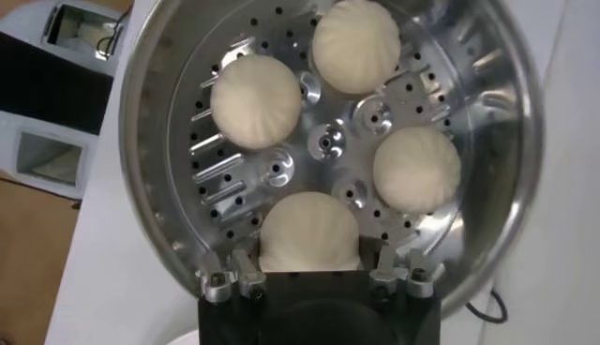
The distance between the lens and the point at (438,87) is 28.5 cm.
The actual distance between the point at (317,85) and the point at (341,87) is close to 3.2 cm.
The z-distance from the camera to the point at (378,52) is 23.4 cm.
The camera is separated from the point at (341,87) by 25.8 cm.
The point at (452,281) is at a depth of 23.0 cm.
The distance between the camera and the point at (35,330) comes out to 111.4 cm.
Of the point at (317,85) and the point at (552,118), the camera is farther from the point at (552,118).
